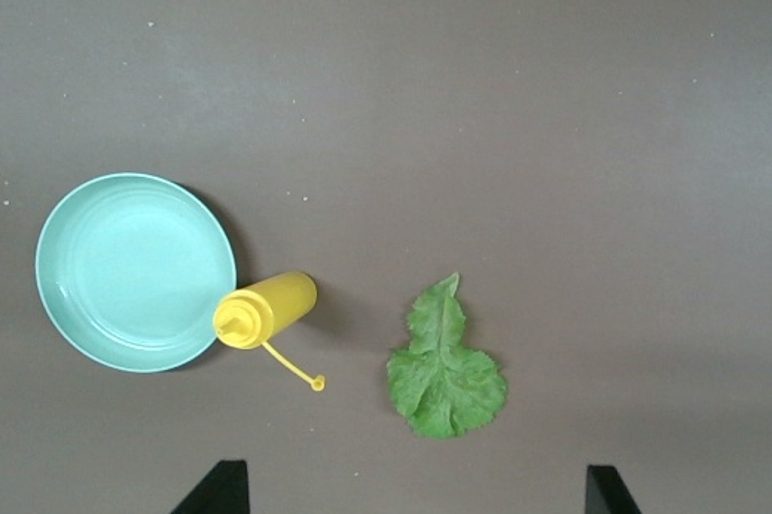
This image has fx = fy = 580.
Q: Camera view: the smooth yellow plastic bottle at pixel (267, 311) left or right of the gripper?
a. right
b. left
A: b
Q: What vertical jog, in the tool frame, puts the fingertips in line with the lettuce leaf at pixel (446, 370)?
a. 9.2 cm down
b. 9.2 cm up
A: a
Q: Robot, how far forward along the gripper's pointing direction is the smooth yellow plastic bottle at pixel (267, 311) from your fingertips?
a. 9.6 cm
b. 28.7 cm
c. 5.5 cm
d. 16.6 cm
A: b
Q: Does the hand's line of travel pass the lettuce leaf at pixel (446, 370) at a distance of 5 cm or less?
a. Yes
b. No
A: b
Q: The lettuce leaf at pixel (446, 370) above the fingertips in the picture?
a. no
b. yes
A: b
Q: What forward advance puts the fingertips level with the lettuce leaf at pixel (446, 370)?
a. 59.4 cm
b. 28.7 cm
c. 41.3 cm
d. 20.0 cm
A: c
